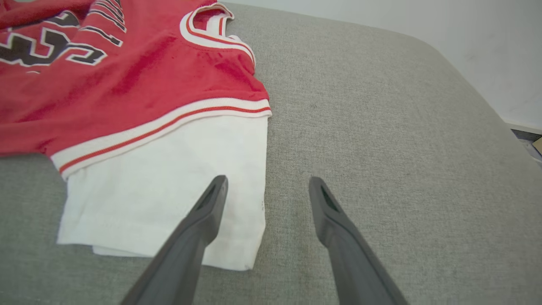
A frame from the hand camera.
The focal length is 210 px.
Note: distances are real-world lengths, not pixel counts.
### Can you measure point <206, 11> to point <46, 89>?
about 19.3 cm

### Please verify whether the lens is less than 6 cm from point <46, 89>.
no

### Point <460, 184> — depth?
about 16.8 cm

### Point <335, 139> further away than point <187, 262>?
yes

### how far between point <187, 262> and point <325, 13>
about 64.2 cm

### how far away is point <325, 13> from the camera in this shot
about 53.4 cm

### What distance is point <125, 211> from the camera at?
about 12.6 cm

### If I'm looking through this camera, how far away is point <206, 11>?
about 25.6 cm

